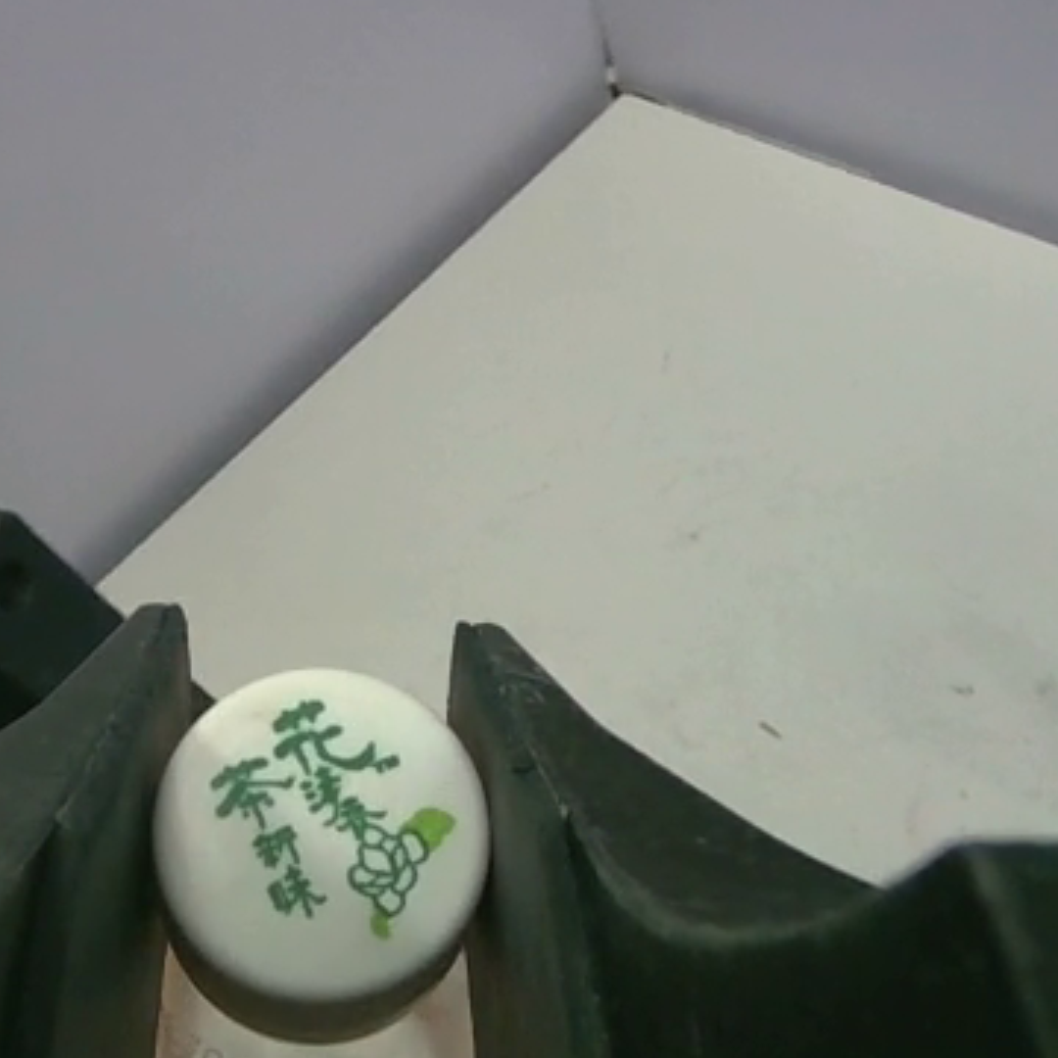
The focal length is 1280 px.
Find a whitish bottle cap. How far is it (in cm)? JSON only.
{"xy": [321, 821], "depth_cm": 11.0}
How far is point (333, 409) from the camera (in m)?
0.86
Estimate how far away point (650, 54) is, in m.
0.91
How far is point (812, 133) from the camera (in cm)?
85.1
